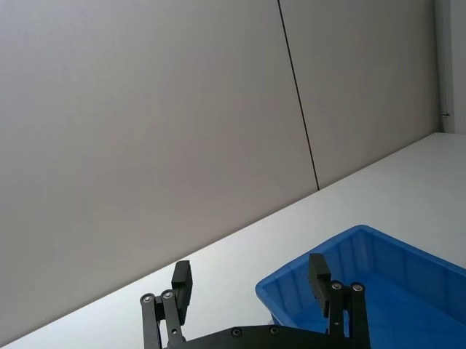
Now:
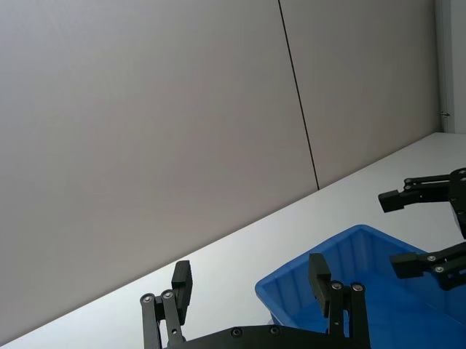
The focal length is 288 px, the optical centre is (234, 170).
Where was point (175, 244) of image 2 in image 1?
[175, 245]
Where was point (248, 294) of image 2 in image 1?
[249, 294]
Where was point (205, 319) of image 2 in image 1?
[206, 319]
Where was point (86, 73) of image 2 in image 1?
[87, 74]
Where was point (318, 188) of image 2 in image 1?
[318, 188]
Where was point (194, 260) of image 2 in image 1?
[195, 260]
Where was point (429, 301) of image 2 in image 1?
[429, 301]
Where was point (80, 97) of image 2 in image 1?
[81, 98]
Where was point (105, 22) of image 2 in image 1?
[106, 24]
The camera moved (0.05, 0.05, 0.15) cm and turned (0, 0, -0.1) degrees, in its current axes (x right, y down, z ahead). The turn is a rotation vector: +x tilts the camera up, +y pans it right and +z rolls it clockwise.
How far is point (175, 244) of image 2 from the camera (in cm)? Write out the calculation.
Match in image 1: (175, 245)
Lens distortion: small
With the camera's turn undone = (175, 245) rotated by (0, 0, 0.1) degrees = (175, 245)
Parallax in y = 245 - 244 = 1 px, too small to triangulate
Estimated depth ≈ 57.0 cm
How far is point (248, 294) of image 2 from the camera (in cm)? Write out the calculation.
Match in image 1: (249, 294)
Lens distortion: small
With the camera's turn undone = (249, 294) rotated by (0, 0, 0.1) degrees = (249, 294)
Parallax in x = 249 - 248 = 1 px, too small to triangulate
Estimated depth ≈ 42.9 cm
